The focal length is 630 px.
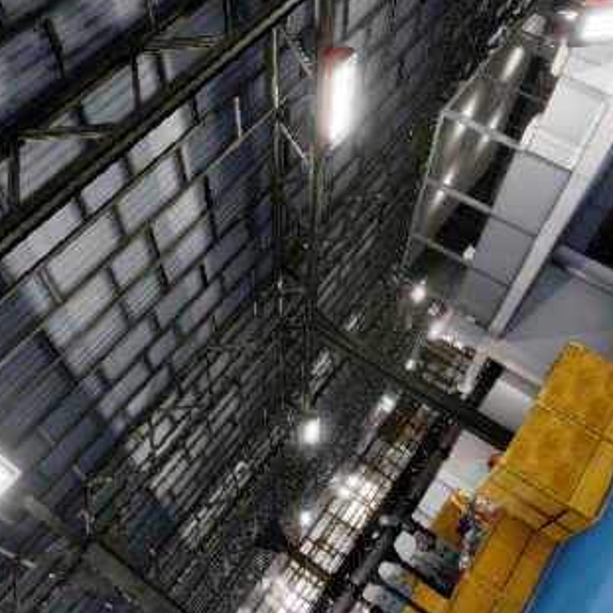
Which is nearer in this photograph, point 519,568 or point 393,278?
point 519,568

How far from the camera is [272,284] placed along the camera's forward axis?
16234mm

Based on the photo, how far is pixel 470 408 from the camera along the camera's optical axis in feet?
49.8

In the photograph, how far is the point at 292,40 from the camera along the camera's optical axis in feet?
33.9

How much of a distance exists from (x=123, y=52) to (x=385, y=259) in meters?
17.8

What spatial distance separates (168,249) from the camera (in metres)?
11.1

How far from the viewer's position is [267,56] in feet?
35.6

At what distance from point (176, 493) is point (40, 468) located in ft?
24.4

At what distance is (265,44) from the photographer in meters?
10.7

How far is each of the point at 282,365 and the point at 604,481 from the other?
9.65 metres

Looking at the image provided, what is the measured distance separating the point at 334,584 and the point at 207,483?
525cm

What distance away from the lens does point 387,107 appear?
16808mm

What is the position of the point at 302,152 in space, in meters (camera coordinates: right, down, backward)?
(-0.08, -2.80, -12.07)

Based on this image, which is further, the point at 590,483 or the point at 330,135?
the point at 590,483

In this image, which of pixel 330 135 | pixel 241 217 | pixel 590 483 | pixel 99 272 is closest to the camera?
pixel 99 272

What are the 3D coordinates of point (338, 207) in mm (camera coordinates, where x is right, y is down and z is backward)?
(824, -2515, -16939)

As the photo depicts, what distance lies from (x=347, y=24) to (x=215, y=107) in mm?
3901

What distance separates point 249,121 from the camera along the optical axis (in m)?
11.4

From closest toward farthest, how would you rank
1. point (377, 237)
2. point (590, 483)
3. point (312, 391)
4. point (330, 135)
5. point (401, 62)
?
point (330, 135) → point (590, 483) → point (401, 62) → point (377, 237) → point (312, 391)

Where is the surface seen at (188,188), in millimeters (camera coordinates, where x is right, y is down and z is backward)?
(-1969, -1912, -10685)

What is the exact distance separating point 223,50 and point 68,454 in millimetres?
7815

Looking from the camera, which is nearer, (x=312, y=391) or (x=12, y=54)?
(x=12, y=54)

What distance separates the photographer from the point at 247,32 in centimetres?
821
